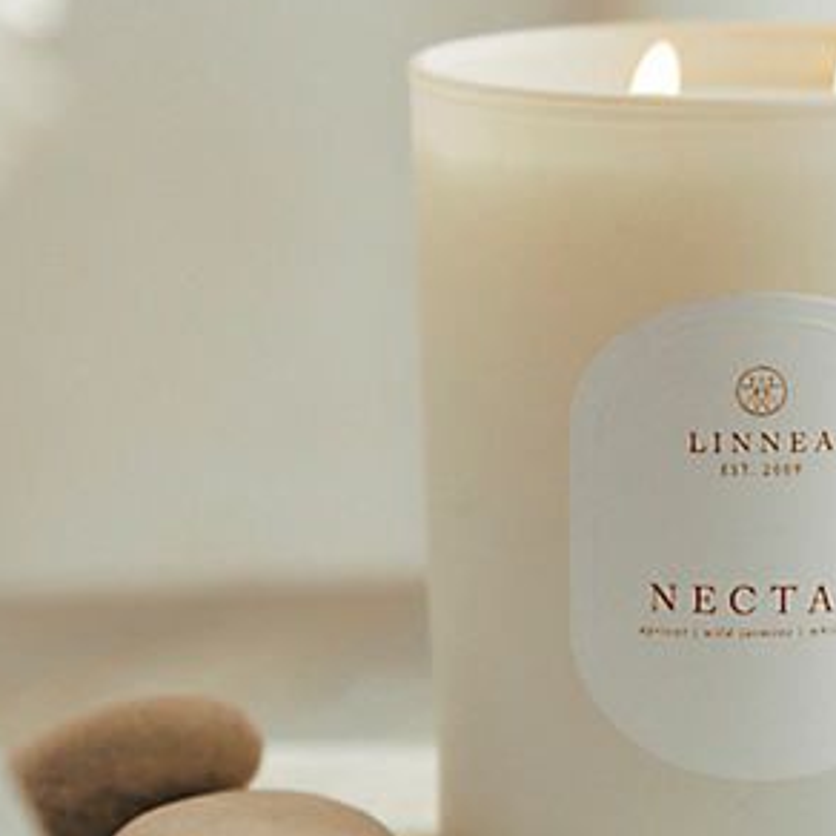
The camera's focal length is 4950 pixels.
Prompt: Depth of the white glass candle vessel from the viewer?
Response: approx. 608 millimetres

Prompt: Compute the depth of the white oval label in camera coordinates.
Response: approx. 608 millimetres

